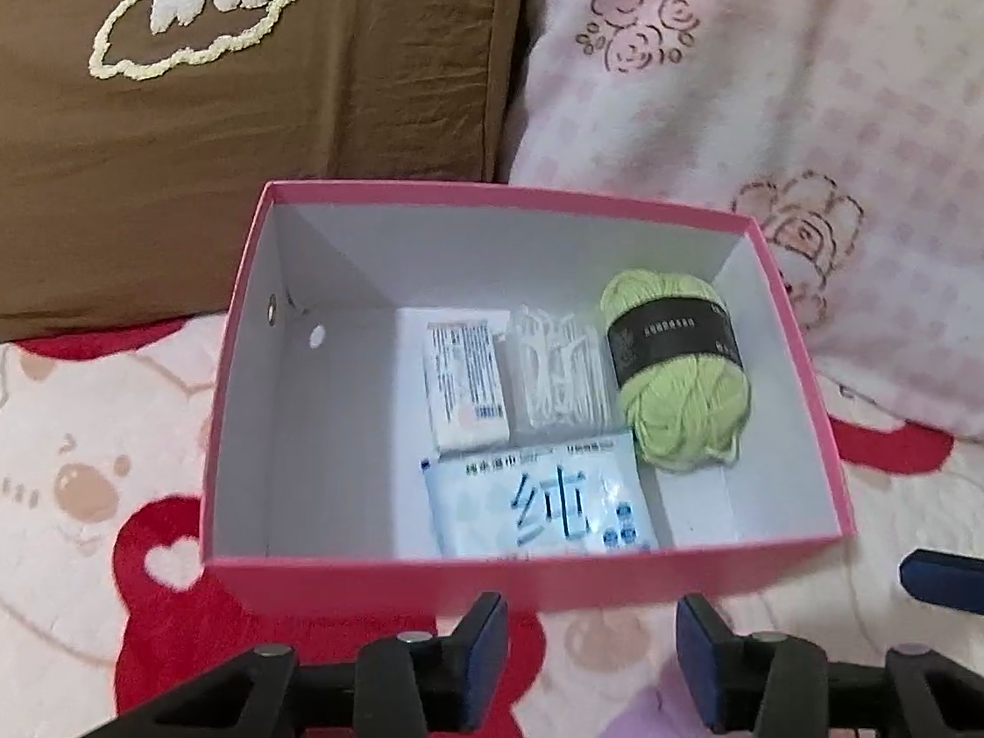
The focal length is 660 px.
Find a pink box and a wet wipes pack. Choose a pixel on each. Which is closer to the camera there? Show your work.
Pink box: pixel (437, 584), depth: about 26.1 cm
Wet wipes pack: pixel (541, 511), depth: about 34.6 cm
Compare the depths: 26.1 < 34.6
Answer: pink box
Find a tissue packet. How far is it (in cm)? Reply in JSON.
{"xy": [466, 382], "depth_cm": 36.9}
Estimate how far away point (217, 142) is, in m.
0.295
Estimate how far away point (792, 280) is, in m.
0.410
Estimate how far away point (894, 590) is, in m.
0.397
